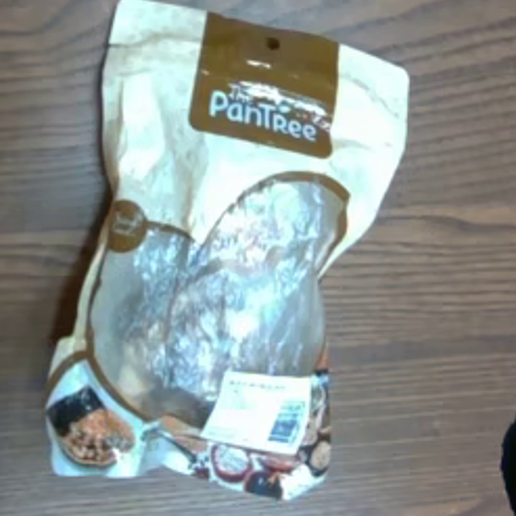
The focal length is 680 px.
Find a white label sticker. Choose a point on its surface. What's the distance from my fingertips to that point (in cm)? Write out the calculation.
Where the fingertips would meet: pixel (173, 426), depth: about 9.5 cm
White label sticker: pixel (262, 412), depth: about 31.1 cm
Forward = object depth - fingertip depth = 31.1 - 9.5 = 21.6 cm
Right of the fingertips: about 3.9 cm
Down from the fingertips: about 7.0 cm
Distance = sqrt(forward^2 + right^2 + down^2) = sqrt(21.6^2 + 3.9^2 + 7.0^2) = 23.0 cm
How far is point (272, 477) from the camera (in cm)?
32.2
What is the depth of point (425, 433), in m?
0.367
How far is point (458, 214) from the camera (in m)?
0.367
